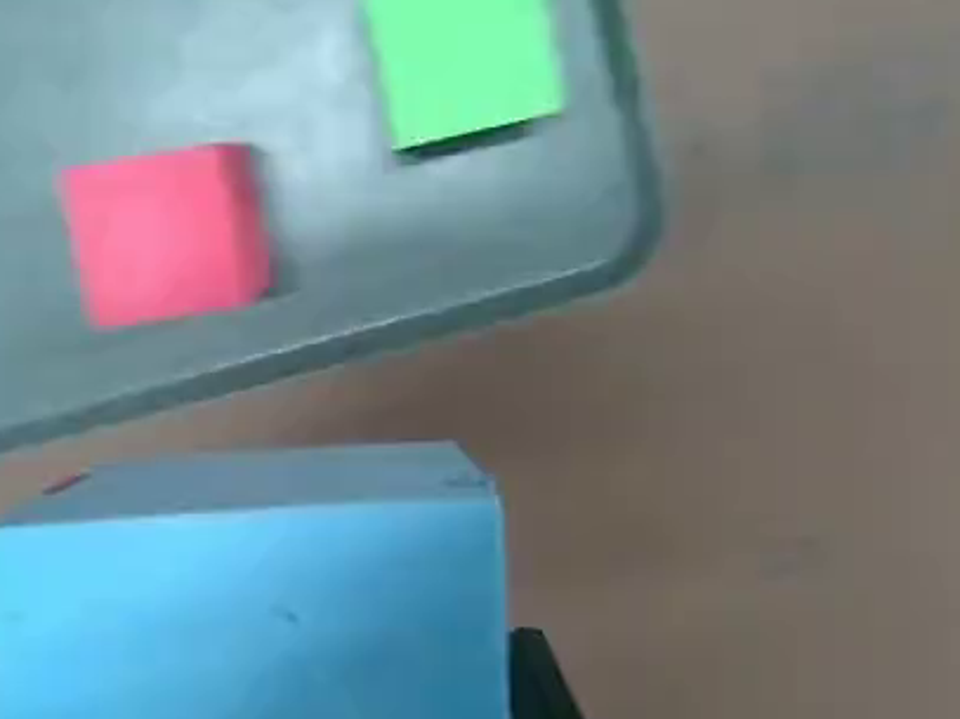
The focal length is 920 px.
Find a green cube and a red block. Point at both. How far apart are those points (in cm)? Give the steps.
Green cube: at (463, 22), depth: about 30.7 cm
Red block: at (168, 227), depth: about 32.7 cm
Gap in the image plane: about 12.3 cm
Depth gap = 32.7 - 30.7 = 2.0 cm
Straight-line distance = sqrt(gap in the image plane^2 + depth gap^2) = sqrt(12.3^2 + 2.0^2) = 12.5 cm
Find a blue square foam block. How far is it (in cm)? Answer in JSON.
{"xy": [241, 651], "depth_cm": 10.5}
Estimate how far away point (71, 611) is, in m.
0.105
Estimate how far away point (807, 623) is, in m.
0.421
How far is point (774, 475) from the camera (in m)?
0.406
